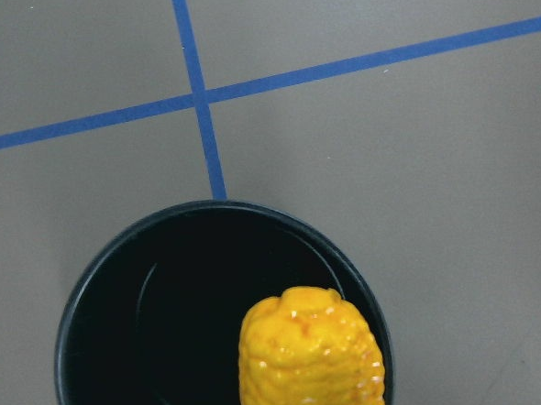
How far into the scene is point (360, 16), counting from the camera?
Options: 18 centimeters | 30 centimeters | 51 centimeters
Answer: 30 centimeters
Where along the depth axis is point (283, 167), counting from the camera?
Options: 30 centimeters | 11 centimeters | 18 centimeters | 6 centimeters
Answer: 30 centimeters
the depth at point (149, 114)?
Options: 7 centimeters | 15 centimeters | 31 centimeters | 65 centimeters
Answer: 31 centimeters
Could you tell me how far apart point (149, 114) and point (401, 51) really are?
Options: 18 centimeters | 13 centimeters | 9 centimeters | 27 centimeters
Answer: 18 centimeters
How far back from the lens is point (250, 64)?
Options: 16 centimeters | 5 centimeters | 30 centimeters | 9 centimeters
Answer: 30 centimeters
What distance separates point (401, 51) from the camera?
Options: 30 centimeters | 16 centimeters
Answer: 30 centimeters
Find the distance between point (190, 330) and the camera.
Options: 42 centimeters | 15 centimeters | 21 centimeters | 30 centimeters
Answer: 30 centimeters
